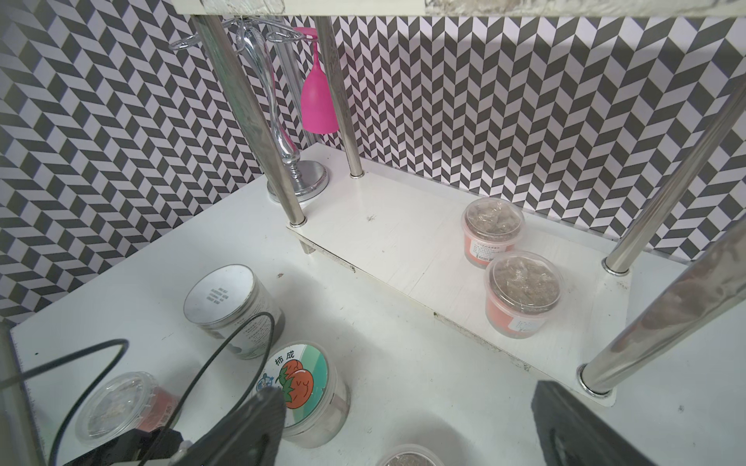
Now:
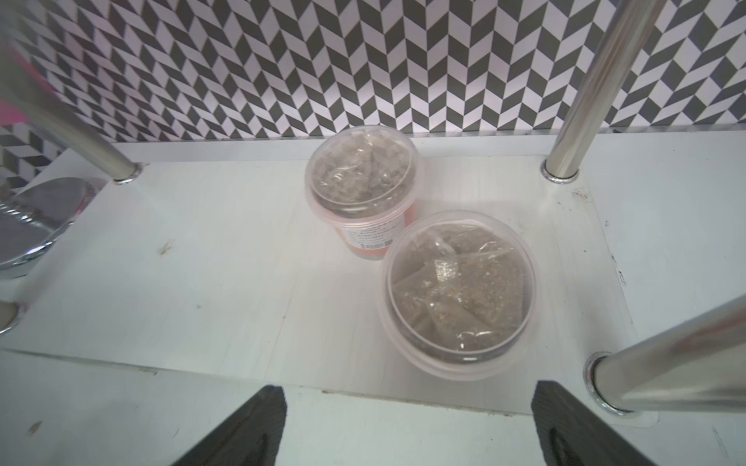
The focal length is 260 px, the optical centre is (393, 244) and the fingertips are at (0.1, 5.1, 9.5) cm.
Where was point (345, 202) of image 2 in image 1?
[479, 229]
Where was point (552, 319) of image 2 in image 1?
[571, 336]
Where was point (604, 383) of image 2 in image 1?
[586, 376]
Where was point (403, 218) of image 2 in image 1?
[505, 249]
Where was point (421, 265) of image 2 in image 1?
[509, 269]
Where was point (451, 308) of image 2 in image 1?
[517, 289]
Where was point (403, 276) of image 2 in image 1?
[499, 270]
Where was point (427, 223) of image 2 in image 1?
[517, 254]
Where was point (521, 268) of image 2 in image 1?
[557, 289]
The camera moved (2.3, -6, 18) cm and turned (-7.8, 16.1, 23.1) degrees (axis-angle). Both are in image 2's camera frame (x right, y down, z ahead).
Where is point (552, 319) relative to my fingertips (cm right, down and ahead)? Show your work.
Match in image 1: (571, 336)
Lens distortion: small
Without the rotation = (571, 336) rotated by (7.8, -16.1, -23.1) degrees = (489, 238)
Disparity in y = 238 - 319 = -81 px
Pixels from centre = 238 - 244 = -6 px
Depth = (focal length * move down - pixels from centre * move ahead) / disparity = (260 * (-6) - (-6) * 18) / (-81) = (-1560 - (-108)) / (-81) = -1452 / (-81) = 17.9 cm
Right of the camera: about 10.9 cm
Down from the camera: about 4.8 cm
Offset = (right, down, depth) - fingertips = (10.9, 4.8, 17.9) - (0.1, 5.1, 9.5) = (10.8, -0.3, 8.4) cm
Would closing now pinch that exact spot? no
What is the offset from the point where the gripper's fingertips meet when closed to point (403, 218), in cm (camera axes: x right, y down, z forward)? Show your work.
Match in image 1: (505, 249)
Lens distortion: small, but non-square pixels can throw off triangulation
Depth: about 18.0 cm
Right of the camera = (x - centre x) * depth / focal length = (403 - 393) * 18.0 / 260 = 0.7 cm
Down from the camera = (y - centre y) * depth / focal length = (218 - 244) * 18.0 / 260 = -1.8 cm
Offset = (right, down, depth) - fingertips = (0.7, -1.8, 18.0) - (0.1, 5.1, 9.5) = (0.6, -6.9, 8.5) cm
Would closing now pinch that exact spot? no
